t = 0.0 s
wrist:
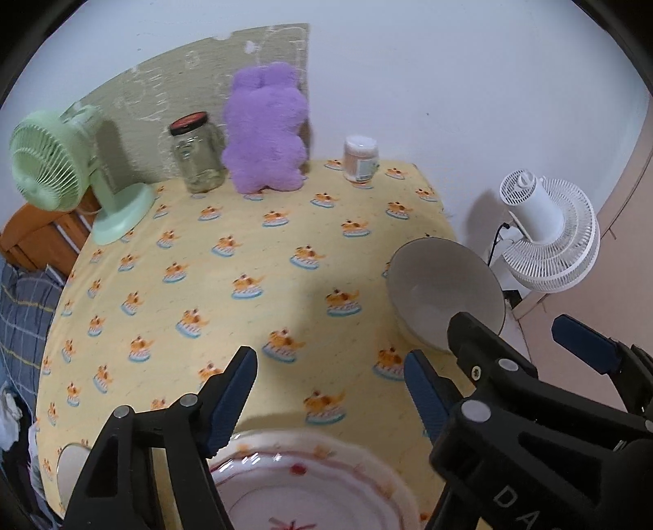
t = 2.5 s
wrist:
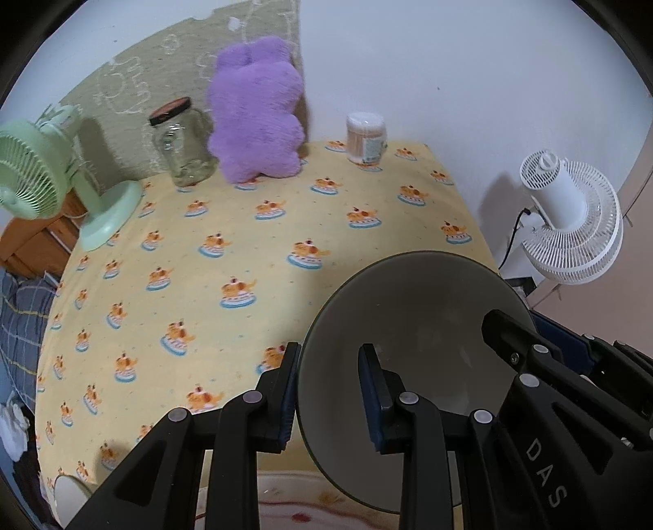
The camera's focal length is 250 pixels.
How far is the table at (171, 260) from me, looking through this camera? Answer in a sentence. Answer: The table at (171, 260) sits 26.7 cm from the camera.
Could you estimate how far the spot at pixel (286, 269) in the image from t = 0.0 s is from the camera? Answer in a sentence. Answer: Relative to the camera, the spot at pixel (286, 269) in the image from t = 0.0 s sits at a depth of 30.3 cm.
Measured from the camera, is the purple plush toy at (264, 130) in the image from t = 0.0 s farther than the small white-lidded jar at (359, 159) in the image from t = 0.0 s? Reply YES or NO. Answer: NO
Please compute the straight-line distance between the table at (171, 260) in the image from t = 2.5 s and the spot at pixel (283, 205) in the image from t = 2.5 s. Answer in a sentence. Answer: Between the table at (171, 260) in the image from t = 2.5 s and the spot at pixel (283, 205) in the image from t = 2.5 s, the distance is 15.9 cm.
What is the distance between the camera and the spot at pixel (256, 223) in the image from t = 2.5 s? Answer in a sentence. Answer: The spot at pixel (256, 223) in the image from t = 2.5 s has a depth from the camera of 28.8 cm.
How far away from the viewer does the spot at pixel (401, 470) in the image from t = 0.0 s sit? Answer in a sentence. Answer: The camera is separated from the spot at pixel (401, 470) in the image from t = 0.0 s by 18.2 cm.
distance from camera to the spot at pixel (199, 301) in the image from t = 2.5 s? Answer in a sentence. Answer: The depth at the spot at pixel (199, 301) in the image from t = 2.5 s is 23.9 cm.
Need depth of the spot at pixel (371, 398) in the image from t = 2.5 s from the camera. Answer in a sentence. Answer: The camera sees the spot at pixel (371, 398) in the image from t = 2.5 s at a depth of 7.9 cm.
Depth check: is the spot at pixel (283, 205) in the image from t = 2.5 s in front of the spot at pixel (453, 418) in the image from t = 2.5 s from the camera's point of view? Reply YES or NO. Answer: NO
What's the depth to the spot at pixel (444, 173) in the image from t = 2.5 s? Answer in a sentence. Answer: Relative to the camera, the spot at pixel (444, 173) in the image from t = 2.5 s sits at a depth of 33.7 cm.
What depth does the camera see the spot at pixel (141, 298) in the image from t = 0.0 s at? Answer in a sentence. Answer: The distance between the lens and the spot at pixel (141, 298) in the image from t = 0.0 s is 27.6 cm.
